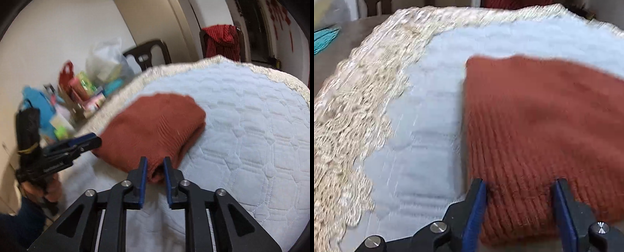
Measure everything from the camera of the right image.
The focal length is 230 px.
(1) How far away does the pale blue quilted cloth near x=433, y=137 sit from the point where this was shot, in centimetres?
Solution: 19.1 centimetres
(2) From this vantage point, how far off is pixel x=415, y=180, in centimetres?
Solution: 16.0 centimetres
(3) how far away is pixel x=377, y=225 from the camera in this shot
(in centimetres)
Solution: 13.3 centimetres
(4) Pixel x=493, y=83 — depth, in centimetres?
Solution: 18.7 centimetres
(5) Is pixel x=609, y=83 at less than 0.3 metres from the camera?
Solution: yep
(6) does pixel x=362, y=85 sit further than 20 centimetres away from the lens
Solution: yep
